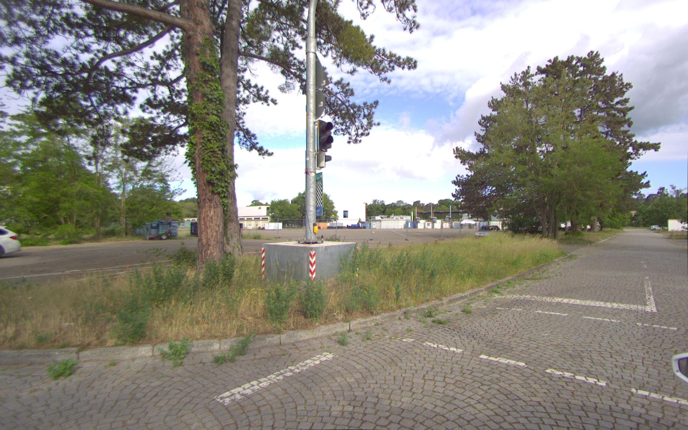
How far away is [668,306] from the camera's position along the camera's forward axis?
6381 millimetres

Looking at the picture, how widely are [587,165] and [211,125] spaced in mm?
32257

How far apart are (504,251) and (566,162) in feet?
71.3

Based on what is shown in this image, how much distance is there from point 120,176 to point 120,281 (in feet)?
84.3

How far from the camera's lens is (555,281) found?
365 inches

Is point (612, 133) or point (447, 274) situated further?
point (612, 133)

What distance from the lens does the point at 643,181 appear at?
57925 millimetres

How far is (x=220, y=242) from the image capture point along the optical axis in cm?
890

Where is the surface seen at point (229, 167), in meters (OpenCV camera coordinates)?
(-3.02, -1.24, 9.11)

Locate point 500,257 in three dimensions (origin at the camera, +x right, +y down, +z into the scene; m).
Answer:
(5.20, 1.28, 11.97)

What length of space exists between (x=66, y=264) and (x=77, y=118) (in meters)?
4.87

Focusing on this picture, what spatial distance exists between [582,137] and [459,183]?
15.4 metres

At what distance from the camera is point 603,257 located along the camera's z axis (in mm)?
15808

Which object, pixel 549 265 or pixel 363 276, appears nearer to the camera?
pixel 363 276

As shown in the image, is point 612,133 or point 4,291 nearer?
point 4,291

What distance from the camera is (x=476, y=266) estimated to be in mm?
9803

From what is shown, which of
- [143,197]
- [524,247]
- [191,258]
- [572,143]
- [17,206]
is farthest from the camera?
[143,197]

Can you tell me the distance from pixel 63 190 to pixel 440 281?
1057 inches

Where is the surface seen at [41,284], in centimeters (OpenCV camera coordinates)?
(-638, 134, 737)

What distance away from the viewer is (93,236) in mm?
26190

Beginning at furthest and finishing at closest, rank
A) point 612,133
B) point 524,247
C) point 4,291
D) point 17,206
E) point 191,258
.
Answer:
1. point 612,133
2. point 17,206
3. point 524,247
4. point 191,258
5. point 4,291

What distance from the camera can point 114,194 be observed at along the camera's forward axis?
25.7m

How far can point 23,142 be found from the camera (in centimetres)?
2176
